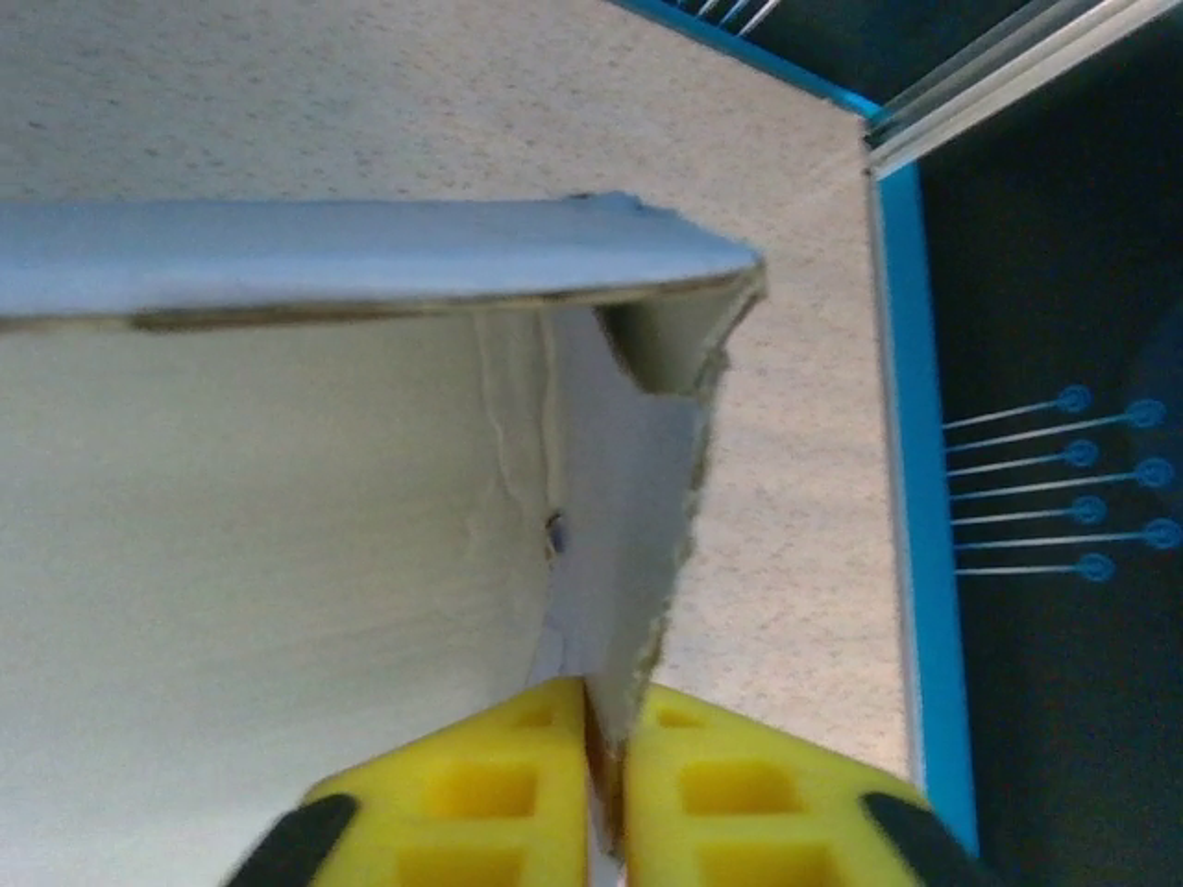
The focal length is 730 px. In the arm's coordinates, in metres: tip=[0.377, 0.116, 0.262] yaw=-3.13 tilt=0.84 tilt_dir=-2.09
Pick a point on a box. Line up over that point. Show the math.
Box: at (355, 466)
Where the gripper would land: (315, 659)
Gap right in the image ≈ 0.007 m
Gap up in the image ≈ 0.078 m
Image right, in the arm's axes = (cos(yaw), sin(yaw)) = (cos(-3.13), sin(-3.13)) = (-1.000, -0.012)
Image up, in the arm's axes = (-sin(yaw), cos(yaw)) = (0.012, -1.000)
Move = gap right × image right + gap up × image up = 0.007 × (-1.000, -0.012) + 0.078 × (0.012, -1.000) = (-0.006, -0.078) m
New position = tip + move = (0.377, 0.116) + (-0.006, -0.078) = (0.371, 0.038) m
Distance to move = √((-0.006)² + (-0.078)²) = 0.078 m
Lined up to begin with (within 0.02 m)? 0.078 ≥ 0.02, so no
